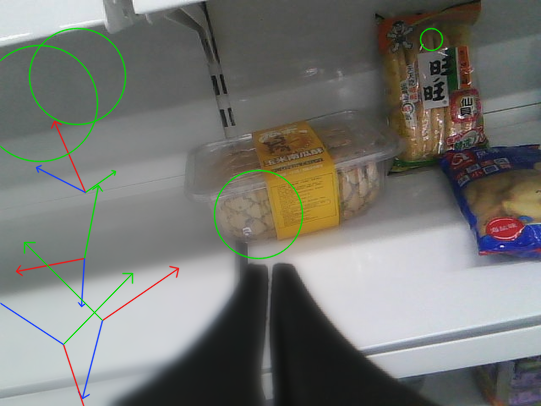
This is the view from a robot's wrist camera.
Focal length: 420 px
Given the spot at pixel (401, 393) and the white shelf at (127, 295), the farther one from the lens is the white shelf at (127, 295).
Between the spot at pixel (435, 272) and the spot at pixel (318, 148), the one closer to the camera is the spot at pixel (435, 272).
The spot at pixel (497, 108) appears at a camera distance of 61.8 cm.
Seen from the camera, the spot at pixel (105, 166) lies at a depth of 64.1 cm.
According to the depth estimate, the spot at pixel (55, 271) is 50.8 cm from the camera.
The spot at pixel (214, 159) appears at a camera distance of 50.1 cm.
